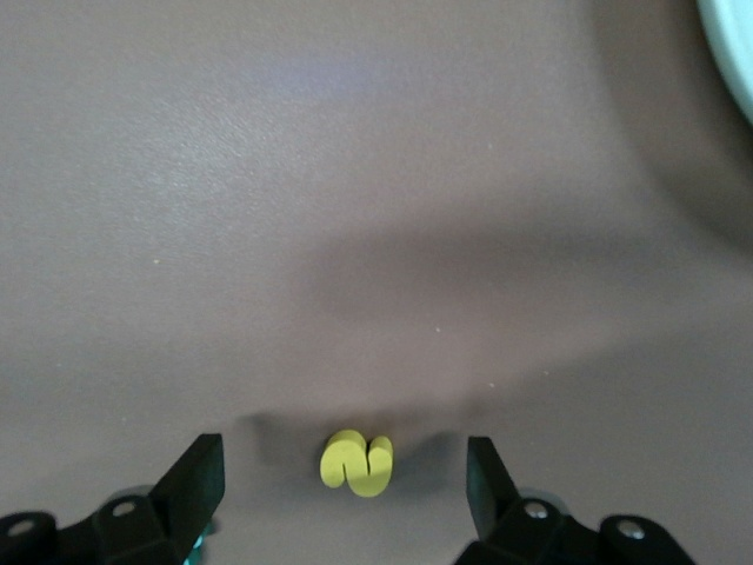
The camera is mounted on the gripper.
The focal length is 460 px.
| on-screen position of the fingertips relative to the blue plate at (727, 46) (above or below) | below |
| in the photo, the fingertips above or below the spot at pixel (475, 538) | above |
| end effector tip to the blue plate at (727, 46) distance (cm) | 16.1 |
